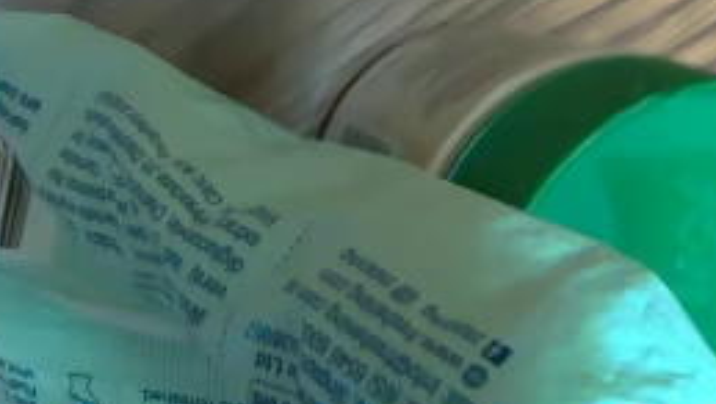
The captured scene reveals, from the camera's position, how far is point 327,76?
180 millimetres

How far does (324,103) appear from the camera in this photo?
18.1 centimetres

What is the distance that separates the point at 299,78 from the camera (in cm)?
17.9

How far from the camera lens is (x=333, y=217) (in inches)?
3.51

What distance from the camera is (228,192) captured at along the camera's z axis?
9.6cm

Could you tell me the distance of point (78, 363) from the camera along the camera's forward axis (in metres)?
0.112

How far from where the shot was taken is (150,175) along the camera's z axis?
101 mm
